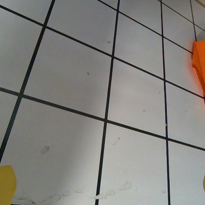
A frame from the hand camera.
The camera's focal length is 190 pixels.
which farther point (38,17) or point (124,14):
point (124,14)
true distance point (124,14) to point (134,55):
8.4 centimeters
straight-line distance point (38,17) to point (143,76):
16.6 centimeters
point (44,189) depth estimate:
17.5 centimeters
